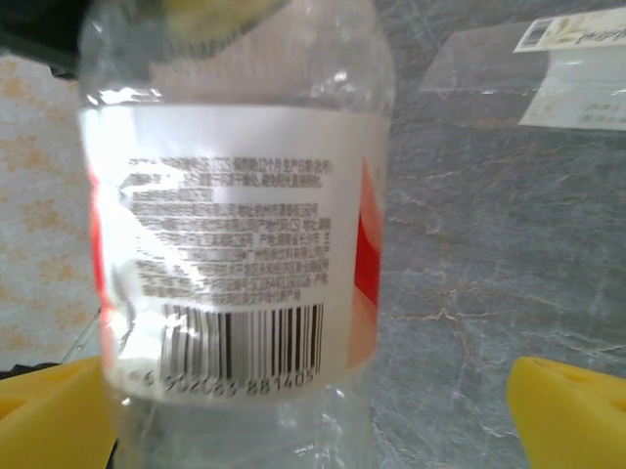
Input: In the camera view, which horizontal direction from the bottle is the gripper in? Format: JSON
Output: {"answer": "right"}
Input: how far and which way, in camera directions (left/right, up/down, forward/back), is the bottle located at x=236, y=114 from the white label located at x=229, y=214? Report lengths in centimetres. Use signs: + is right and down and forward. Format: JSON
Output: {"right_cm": 0.1, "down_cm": -1.5, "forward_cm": -0.1}
